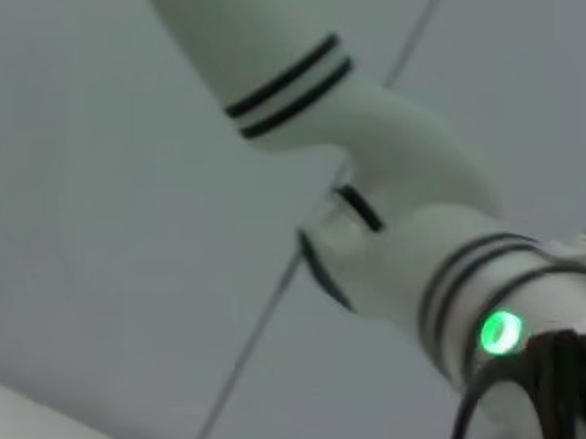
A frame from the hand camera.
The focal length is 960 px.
At what distance from the camera does the point at x=182, y=150 appear? around 27.4 inches
depth from camera for the point at x=178, y=275 around 27.9 inches
Guess how far the point at x=35, y=74 is from the lens. around 26.7 inches
How far from the camera would you say the point at x=253, y=276 is? around 28.3 inches
